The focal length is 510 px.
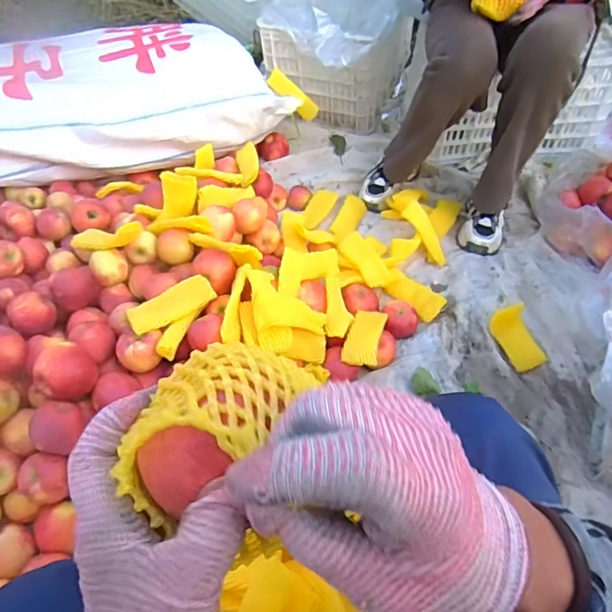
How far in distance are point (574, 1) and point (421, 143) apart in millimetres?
404

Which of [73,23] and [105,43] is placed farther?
[73,23]

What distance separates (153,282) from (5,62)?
34.21 inches

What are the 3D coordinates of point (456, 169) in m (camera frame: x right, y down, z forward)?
(0.425, -0.387, 1.466)

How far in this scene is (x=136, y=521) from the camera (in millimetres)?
242

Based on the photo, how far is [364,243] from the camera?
1149 millimetres

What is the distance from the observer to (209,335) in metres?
0.901

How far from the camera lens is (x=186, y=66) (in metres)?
1.302

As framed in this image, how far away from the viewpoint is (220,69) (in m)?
1.325

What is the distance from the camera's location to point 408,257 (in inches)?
47.18

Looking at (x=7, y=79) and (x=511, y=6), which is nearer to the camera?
(x=511, y=6)

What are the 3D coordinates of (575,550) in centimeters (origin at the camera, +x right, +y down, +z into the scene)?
(11.9, 10.8, 23.1)

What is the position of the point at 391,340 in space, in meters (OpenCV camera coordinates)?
(0.166, 0.068, 1.009)

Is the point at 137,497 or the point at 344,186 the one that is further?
the point at 344,186

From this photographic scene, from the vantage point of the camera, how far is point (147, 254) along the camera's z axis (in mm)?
1005

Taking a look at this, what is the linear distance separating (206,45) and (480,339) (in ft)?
3.324

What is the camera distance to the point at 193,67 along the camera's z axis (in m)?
1.306

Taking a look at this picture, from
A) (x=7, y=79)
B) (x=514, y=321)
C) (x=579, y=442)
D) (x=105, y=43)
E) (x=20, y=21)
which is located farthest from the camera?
(x=20, y=21)

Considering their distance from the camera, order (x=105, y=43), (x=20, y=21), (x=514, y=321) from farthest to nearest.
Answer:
(x=20, y=21) > (x=105, y=43) > (x=514, y=321)

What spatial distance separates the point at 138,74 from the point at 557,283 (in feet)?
3.668

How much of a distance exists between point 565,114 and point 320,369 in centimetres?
114.3

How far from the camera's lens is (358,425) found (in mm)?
184

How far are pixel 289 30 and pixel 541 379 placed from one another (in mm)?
1025
